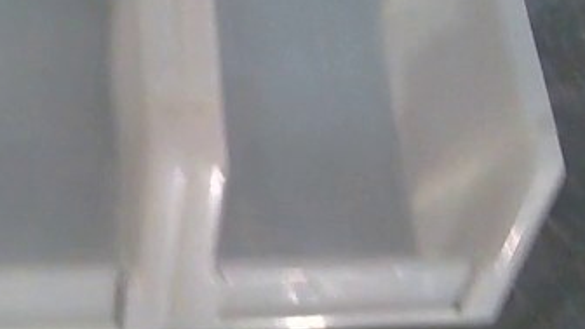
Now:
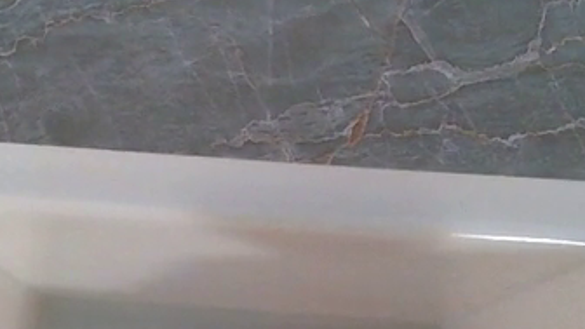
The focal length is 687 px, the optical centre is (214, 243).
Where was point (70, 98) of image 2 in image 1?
out of view
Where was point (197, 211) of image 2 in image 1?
out of view
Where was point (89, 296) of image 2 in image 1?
out of view
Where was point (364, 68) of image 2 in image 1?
out of view
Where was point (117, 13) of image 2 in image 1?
out of view
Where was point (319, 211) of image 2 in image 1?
out of view
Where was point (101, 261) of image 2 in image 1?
out of view
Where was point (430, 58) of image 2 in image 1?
out of view
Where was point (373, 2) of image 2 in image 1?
out of view
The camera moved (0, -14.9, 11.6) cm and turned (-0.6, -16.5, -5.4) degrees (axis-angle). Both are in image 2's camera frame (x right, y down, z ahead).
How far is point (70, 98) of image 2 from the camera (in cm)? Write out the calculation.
Match in image 1: out of view, so can't triangulate
Estimated depth ≈ 18.8 cm
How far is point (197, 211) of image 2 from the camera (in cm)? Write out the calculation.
Match in image 1: out of view, so can't triangulate
Estimated depth ≈ 9.8 cm
